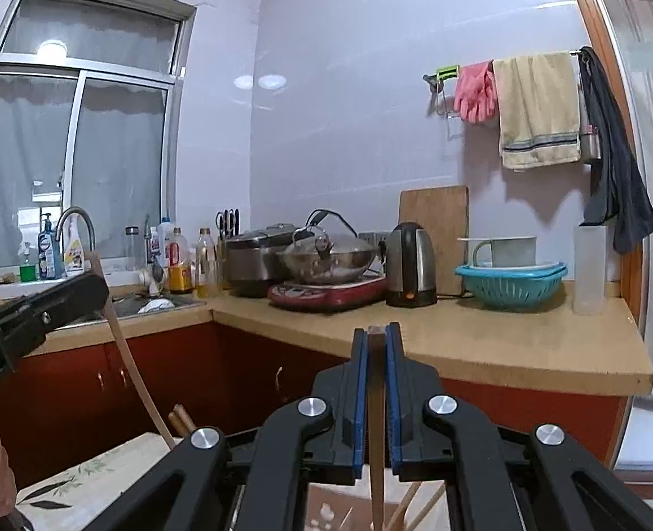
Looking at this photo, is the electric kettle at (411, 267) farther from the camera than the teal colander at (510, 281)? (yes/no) yes
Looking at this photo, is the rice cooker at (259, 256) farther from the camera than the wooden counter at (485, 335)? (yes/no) yes
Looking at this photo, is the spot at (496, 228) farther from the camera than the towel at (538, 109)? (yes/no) yes
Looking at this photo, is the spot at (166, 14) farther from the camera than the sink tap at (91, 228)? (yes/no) yes
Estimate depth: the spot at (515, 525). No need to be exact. approximately 4cm
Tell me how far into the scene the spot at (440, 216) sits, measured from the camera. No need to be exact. approximately 106cm
